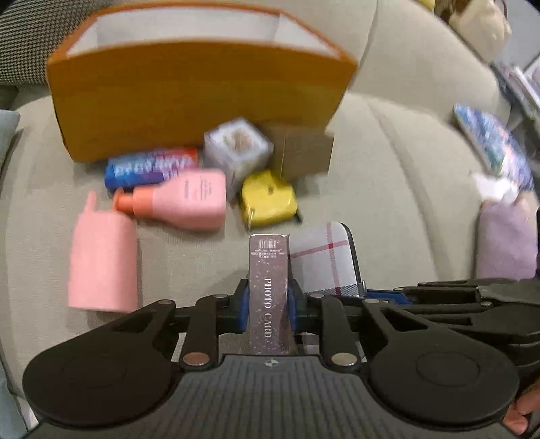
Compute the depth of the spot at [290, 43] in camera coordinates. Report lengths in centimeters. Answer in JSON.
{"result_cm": 31.2}

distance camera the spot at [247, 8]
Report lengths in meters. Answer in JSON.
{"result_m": 0.269}

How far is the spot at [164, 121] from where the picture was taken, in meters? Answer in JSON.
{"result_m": 0.187}

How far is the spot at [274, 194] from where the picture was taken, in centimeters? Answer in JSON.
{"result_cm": 22.5}

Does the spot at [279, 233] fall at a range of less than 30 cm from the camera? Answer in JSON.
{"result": true}

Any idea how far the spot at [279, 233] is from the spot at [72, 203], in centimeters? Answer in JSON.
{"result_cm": 20.0}

